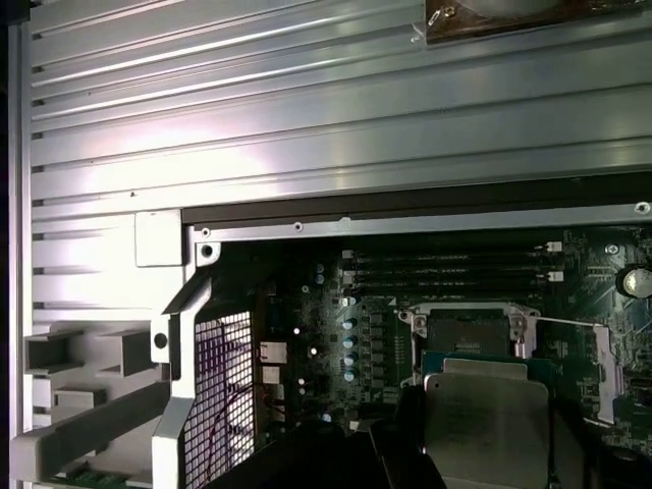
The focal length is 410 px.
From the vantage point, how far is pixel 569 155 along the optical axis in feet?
0.894

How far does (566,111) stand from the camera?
0.896ft

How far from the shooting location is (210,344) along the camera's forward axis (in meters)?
0.225

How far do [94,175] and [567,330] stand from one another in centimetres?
42.4

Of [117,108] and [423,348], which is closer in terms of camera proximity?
[423,348]

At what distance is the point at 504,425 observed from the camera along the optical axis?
0.151 m

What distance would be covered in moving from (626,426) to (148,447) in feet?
1.199

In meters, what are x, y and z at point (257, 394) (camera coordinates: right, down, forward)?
(-0.047, 0.101, 0.286)

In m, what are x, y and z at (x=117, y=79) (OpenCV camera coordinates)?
(-0.202, -0.169, 0.391)

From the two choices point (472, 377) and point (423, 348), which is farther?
point (423, 348)

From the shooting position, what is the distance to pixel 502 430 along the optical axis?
15.1cm

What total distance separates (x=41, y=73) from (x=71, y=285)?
0.229 m

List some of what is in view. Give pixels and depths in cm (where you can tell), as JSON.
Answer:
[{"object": "tray", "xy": [80, 408]}, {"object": "case wall", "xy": [408, 222], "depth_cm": 15.9}, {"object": "cpu", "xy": [488, 424], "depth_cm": 15.2}]

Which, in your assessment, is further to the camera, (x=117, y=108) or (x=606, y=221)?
(x=117, y=108)

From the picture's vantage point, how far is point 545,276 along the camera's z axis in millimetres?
258

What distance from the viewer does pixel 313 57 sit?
33.1 cm

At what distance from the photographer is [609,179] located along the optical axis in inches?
5.46

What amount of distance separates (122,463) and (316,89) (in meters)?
0.372
